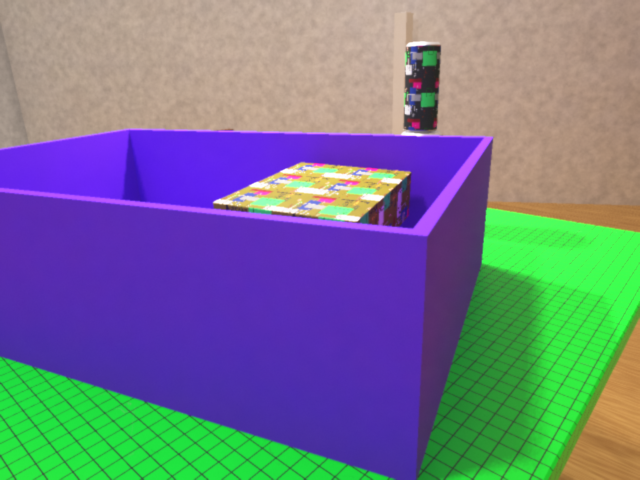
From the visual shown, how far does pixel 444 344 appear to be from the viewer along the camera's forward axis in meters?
0.365

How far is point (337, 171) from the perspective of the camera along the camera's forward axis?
624 millimetres

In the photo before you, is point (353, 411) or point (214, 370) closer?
point (353, 411)

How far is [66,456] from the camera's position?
1.111 feet

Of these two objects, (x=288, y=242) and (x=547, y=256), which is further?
(x=547, y=256)

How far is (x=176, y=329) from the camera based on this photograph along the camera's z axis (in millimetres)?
349

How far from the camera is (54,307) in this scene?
0.402m

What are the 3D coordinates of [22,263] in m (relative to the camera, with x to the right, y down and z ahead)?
(-0.251, 0.020, 0.400)

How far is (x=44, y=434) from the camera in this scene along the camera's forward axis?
1.182 feet

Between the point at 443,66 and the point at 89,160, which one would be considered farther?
the point at 443,66

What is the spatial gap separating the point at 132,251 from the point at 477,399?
0.292 metres

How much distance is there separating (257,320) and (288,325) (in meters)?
0.023

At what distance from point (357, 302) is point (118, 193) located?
0.652 m

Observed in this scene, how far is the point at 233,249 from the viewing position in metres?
0.303

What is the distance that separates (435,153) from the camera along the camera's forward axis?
61.7 cm

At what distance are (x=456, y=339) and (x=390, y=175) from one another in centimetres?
23.8

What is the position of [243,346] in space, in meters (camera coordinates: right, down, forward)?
(-0.053, 0.074, 0.327)
